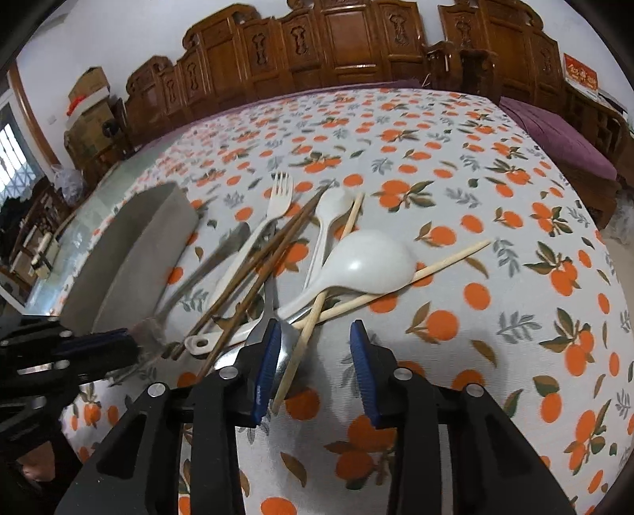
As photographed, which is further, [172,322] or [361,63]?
[361,63]

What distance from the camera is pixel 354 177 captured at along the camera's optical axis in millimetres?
243

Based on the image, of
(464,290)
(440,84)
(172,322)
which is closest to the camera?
(464,290)

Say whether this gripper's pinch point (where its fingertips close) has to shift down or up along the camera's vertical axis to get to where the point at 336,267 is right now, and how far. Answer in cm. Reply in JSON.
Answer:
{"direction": "up", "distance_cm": 3.6}

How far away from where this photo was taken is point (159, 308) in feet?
0.65

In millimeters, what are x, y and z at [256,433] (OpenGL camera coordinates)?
(-36, -101, -120)

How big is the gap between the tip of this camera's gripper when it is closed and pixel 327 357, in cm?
2.3

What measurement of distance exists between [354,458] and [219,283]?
167 millimetres

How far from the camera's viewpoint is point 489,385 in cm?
10.5

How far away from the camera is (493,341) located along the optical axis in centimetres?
11.9

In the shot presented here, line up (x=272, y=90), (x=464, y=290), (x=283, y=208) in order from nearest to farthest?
(x=464, y=290) < (x=283, y=208) < (x=272, y=90)

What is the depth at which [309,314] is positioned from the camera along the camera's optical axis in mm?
154

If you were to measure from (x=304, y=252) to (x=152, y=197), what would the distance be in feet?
0.77

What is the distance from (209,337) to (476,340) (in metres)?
0.19

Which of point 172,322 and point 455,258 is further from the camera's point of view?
point 172,322

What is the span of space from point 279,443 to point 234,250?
16.5cm

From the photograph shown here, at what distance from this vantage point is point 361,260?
14.8 cm

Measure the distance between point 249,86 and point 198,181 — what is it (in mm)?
1118

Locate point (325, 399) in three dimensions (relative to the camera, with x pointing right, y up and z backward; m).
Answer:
(0.006, -0.077, -0.127)

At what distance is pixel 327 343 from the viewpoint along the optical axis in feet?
0.48

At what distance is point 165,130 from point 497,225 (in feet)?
6.38

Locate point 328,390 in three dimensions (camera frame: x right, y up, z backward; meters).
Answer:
(0.007, -0.072, -0.130)

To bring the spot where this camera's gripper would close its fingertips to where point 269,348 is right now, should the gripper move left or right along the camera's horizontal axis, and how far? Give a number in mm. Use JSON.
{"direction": "left", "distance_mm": 21}

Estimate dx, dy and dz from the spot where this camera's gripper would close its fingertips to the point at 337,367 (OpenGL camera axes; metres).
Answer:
(0.012, -0.023, -0.008)

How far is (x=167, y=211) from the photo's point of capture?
212 mm

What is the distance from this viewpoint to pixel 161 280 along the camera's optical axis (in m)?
0.21

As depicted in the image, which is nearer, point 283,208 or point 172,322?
point 172,322
